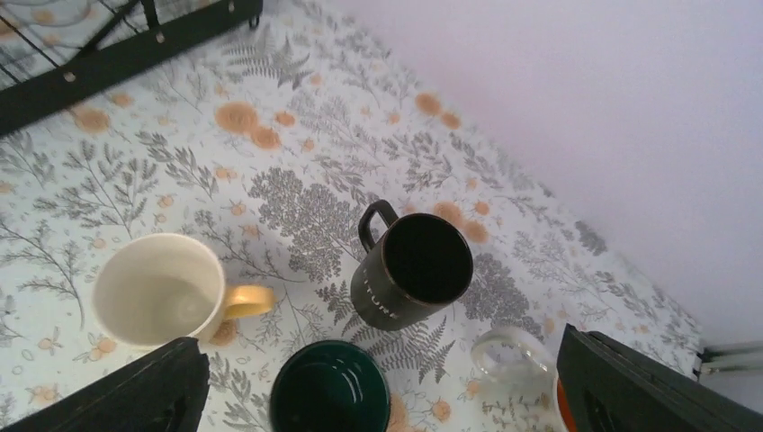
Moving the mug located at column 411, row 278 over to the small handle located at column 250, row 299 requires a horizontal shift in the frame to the left.
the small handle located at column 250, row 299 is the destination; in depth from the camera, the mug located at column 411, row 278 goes closer
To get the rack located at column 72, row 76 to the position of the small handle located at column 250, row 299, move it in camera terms 19.2 cm to the right, 19.1 cm down and 7.4 cm back.
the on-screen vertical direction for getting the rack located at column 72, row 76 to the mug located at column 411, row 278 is down
